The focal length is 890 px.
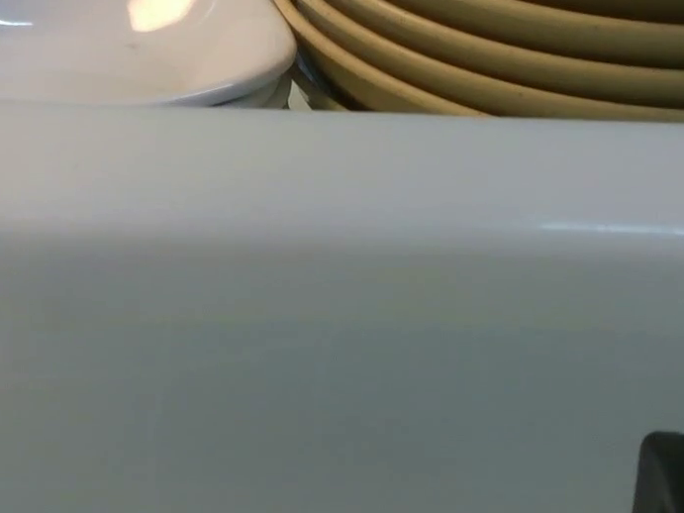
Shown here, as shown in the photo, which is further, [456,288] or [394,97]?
[394,97]

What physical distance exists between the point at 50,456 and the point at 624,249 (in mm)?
132

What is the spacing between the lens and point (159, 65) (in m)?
0.295

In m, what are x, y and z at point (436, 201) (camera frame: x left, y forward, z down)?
(-0.015, 0.146, -0.009)

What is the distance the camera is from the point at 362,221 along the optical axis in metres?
0.144

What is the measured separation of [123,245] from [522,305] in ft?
0.222

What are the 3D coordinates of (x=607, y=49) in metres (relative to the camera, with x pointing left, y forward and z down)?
(-0.063, 0.210, -0.049)

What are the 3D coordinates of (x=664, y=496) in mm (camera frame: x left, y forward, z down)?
(-37, 101, 27)

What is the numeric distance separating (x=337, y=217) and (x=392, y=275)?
1.4 centimetres

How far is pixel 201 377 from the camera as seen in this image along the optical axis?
0.575ft

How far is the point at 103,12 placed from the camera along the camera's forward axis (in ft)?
1.018

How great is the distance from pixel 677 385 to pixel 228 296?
8.8cm

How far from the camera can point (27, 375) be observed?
0.177m

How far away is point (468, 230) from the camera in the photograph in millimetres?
143

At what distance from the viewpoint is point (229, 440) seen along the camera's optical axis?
19.3 cm

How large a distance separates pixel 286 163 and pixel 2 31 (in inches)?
7.41

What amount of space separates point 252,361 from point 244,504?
0.061 metres

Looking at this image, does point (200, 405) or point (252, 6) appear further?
point (252, 6)

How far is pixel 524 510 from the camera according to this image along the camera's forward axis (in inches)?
8.41

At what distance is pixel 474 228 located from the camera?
0.470ft

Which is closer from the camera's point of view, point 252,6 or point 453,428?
point 453,428
